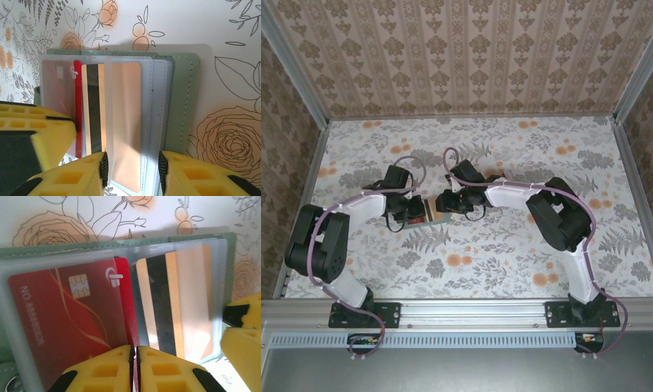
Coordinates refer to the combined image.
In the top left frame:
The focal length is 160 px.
- Which way is the orange card seen at (124, 122) from the fingertips, left or right, and how far?
- Left 0.6 cm.
- In the wrist camera, up or down from the end effector centerline, how far is the orange card seen at (124, 122)?
- Up 1.4 cm.
- In the direction the gripper is pointing, how far off is the orange card seen at (124, 122)?
- ~1.6 cm.
